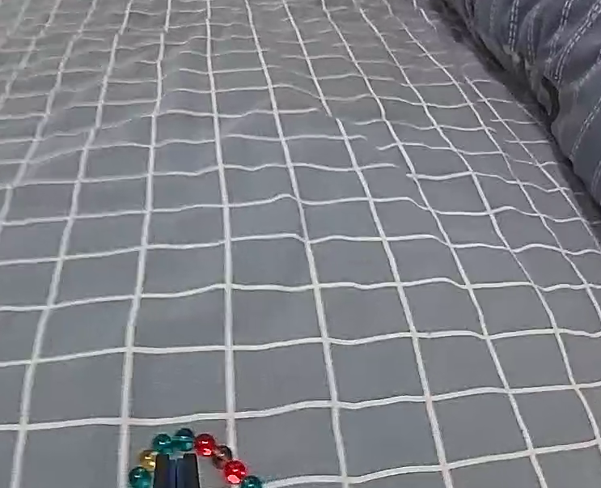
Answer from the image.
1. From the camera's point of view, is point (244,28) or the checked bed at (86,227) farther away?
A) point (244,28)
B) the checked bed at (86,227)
A
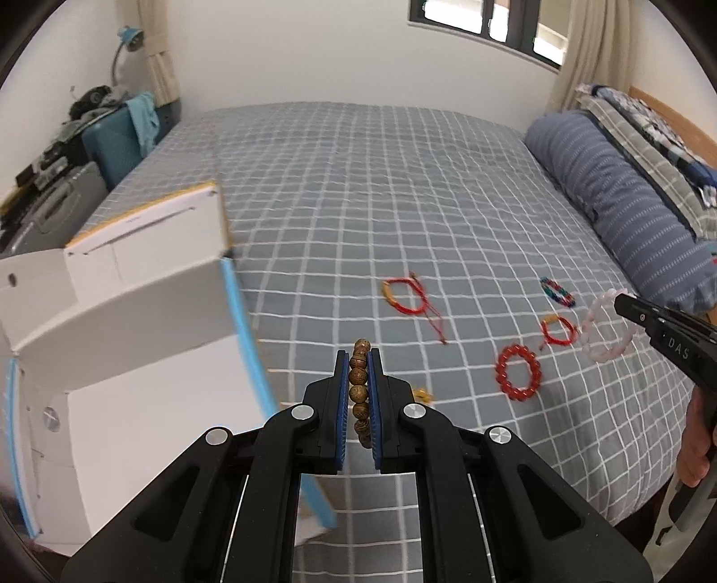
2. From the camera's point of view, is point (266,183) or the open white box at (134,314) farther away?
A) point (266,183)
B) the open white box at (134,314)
A
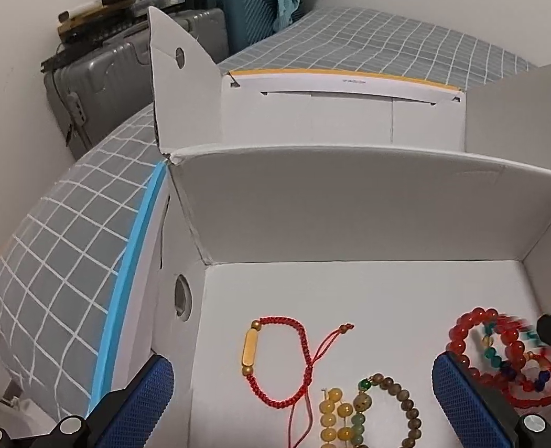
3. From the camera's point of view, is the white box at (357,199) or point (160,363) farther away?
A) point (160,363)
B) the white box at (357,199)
B
